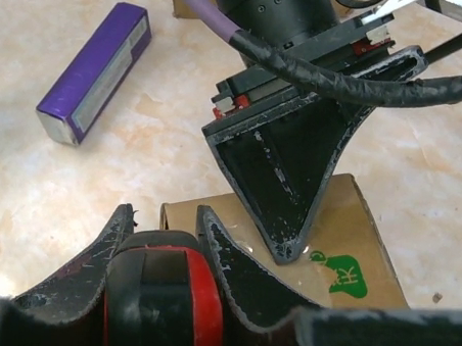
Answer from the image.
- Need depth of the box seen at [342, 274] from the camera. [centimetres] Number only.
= 23.0
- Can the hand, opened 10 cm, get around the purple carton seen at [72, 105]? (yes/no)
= Yes.
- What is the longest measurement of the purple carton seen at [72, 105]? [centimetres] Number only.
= 19.1
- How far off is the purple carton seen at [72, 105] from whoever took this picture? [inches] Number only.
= 18.2
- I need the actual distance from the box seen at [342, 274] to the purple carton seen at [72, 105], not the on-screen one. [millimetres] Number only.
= 326
